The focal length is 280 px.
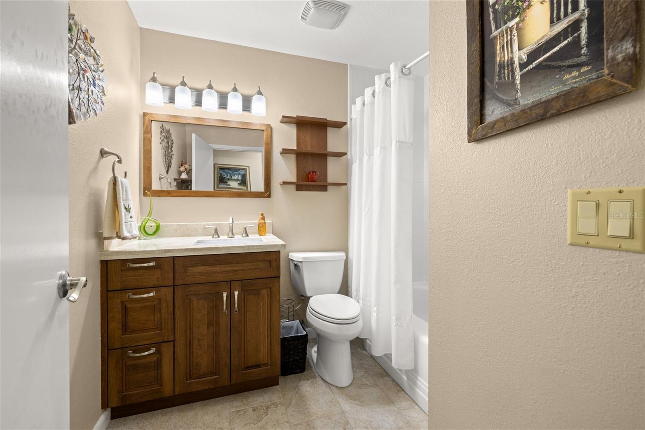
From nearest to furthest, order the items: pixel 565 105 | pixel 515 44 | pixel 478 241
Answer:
pixel 565 105
pixel 515 44
pixel 478 241

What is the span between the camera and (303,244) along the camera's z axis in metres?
2.48

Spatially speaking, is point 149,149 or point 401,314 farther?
point 149,149

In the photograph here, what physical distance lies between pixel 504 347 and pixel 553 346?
0.12 meters

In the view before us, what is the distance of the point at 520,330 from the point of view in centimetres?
65

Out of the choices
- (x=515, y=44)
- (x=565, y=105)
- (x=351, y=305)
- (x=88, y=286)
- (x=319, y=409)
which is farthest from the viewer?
(x=351, y=305)

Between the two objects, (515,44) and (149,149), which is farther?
(149,149)

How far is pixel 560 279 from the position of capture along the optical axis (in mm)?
573

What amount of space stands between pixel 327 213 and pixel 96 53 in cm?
181

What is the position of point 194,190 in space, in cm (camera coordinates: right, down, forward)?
(-100, -19, 221)

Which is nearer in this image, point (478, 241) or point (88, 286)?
point (478, 241)

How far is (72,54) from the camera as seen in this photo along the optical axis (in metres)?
1.13

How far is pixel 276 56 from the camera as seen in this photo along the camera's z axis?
2402 mm

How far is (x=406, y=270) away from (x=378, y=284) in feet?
0.95

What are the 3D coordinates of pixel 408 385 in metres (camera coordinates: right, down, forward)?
(0.53, 1.05, 1.75)

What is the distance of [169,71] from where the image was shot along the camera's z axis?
2.16 metres

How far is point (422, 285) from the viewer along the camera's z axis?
272cm

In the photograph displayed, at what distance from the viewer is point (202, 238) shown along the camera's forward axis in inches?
84.5

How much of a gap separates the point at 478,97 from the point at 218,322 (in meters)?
1.67

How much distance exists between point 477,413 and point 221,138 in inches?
89.1

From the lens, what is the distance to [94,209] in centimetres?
142

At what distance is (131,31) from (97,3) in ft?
1.79

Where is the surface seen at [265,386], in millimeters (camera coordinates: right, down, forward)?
(-366, 1091, 1809)
